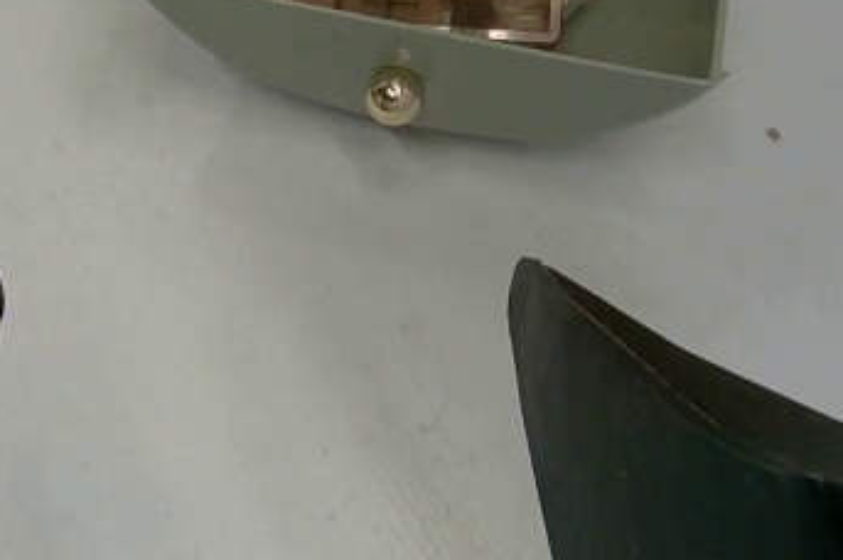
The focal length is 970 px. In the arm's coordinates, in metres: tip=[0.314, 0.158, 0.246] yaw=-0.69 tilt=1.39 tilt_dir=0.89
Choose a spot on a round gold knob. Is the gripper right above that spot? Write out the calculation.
Round gold knob: at (394, 99)
Where the gripper would land: (292, 530)
Offset right in the image ≈ 0.038 m
Offset up in the image ≈ 0.146 m
Image right, in the arm's axes = (cos(yaw), sin(yaw)) = (cos(-0.69), sin(-0.69)) = (0.771, -0.637)
Image up, in the arm's axes = (-sin(yaw), cos(yaw)) = (0.637, 0.771)
Move = offset right · image right + offset up · image up = 0.038 · (0.771, -0.637) + 0.146 · (0.637, 0.771) = (0.122, 0.088) m
Goal = tip + move = (0.314, 0.158) + (0.122, 0.088) = (0.436, 0.246) m
Length of the move = √(0.122² + 0.088²) = 0.150 m
Lined up (within 0.02 m)? 0.150 ≥ 0.02, so no
